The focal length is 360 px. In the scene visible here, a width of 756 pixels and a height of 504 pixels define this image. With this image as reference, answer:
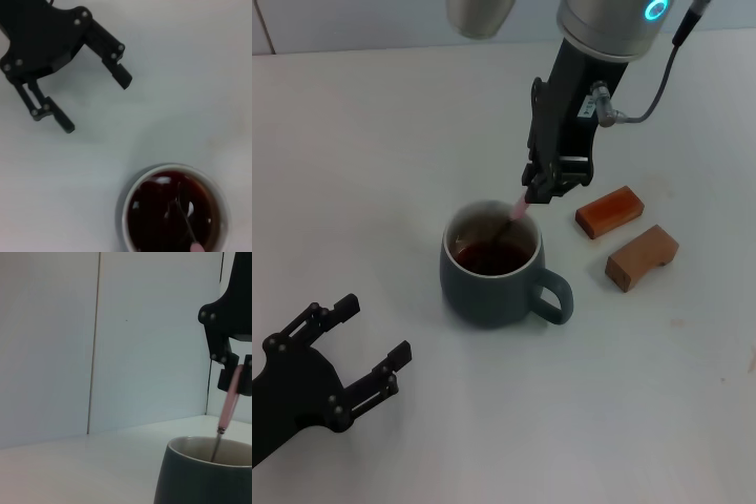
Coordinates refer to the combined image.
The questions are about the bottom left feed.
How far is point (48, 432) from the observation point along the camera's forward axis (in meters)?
0.577

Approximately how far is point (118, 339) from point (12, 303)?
20.8cm

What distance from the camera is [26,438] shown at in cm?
55.1

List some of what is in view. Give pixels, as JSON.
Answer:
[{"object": "pale pink handle", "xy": [228, 404]}]

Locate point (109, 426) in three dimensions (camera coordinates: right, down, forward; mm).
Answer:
(-30, 89, 674)

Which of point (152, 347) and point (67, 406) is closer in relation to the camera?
point (67, 406)

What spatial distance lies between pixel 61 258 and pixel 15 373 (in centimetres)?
17.9

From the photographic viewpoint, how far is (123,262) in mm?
628

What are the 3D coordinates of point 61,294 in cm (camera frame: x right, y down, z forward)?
(-9.6, -12.4, 55.0)

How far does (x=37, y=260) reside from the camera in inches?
20.24

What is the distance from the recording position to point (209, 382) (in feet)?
2.990

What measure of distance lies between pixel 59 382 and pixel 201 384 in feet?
1.381

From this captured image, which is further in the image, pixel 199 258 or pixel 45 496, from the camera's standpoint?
pixel 199 258

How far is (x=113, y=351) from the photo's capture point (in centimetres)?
64.8

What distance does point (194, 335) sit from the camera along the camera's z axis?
0.824m

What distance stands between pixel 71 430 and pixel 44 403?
78mm

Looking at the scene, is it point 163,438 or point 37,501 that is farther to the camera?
point 163,438

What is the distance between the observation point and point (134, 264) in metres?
0.651
